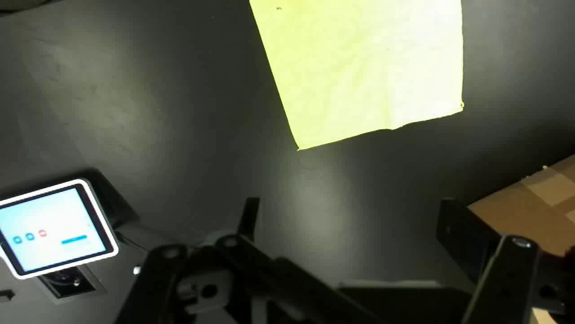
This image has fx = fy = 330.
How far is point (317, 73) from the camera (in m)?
0.64
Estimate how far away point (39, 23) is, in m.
0.58
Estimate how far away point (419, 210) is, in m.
0.83
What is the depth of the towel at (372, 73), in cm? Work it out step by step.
True size ≈ 37.5 cm
Endpoints: (273, 75), (463, 72)
Size in pixels = √((463 − 273)² + (75 − 72)²) = 190 px
Distance from the camera = focal length × true size ÷ size in pixels = 330 × 37.5 ÷ 190 = 65.1 cm
